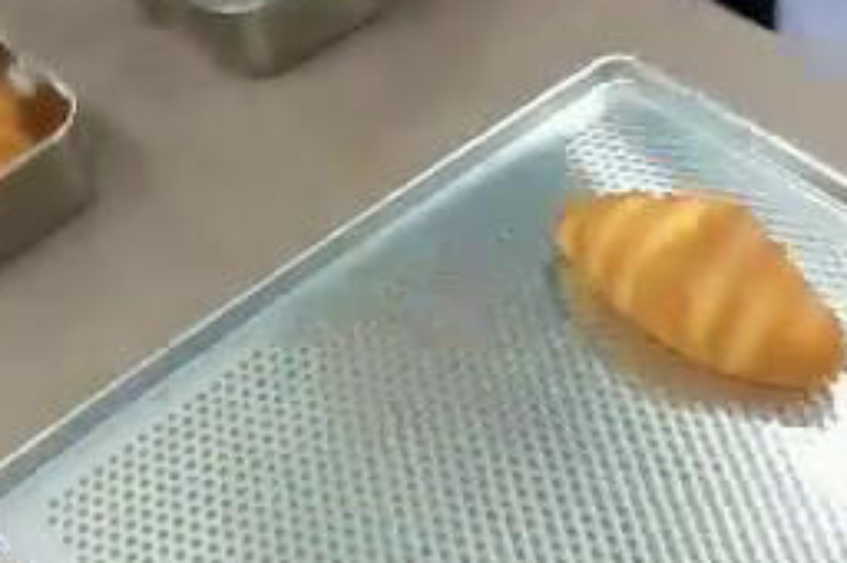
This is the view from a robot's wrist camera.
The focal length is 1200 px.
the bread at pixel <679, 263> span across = 64 millimeters
